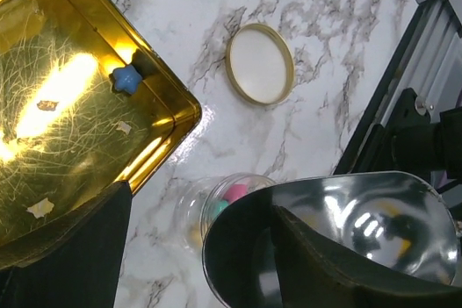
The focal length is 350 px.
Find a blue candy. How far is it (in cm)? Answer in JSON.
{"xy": [126, 77], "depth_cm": 27.2}
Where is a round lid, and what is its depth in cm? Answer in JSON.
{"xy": [259, 62], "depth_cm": 36.3}
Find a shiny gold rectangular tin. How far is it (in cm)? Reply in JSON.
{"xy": [10, 154], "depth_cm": 23.8}
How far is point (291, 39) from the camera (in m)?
0.39
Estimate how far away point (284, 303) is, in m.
0.12
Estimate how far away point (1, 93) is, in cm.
23.8
